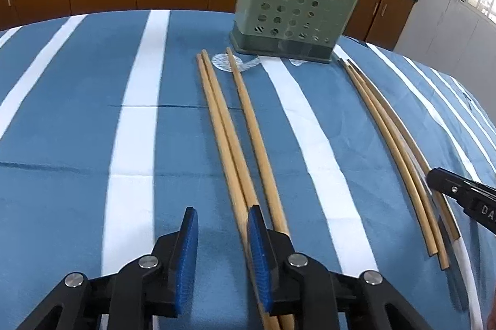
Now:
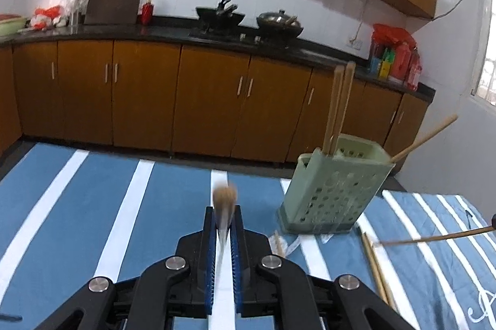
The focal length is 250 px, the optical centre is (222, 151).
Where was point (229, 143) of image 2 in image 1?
hidden
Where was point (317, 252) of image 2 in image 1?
[285, 72]
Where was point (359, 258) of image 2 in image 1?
[348, 90]
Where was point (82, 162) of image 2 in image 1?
[12, 35]
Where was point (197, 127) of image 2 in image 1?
hidden
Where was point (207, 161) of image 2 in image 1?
hidden
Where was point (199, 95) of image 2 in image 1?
out of view
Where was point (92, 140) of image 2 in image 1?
hidden
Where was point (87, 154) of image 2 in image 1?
[20, 27]
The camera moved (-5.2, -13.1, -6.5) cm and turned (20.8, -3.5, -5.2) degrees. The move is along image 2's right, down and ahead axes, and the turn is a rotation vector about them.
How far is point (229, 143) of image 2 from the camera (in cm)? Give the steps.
Same point in image 1: hidden, so can't triangulate
Estimated depth ≈ 157.4 cm
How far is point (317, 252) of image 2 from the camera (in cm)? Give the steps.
Same point in image 1: (285, 72)
Lens distortion: too large to triangulate
Estimated depth ≈ 32.5 cm
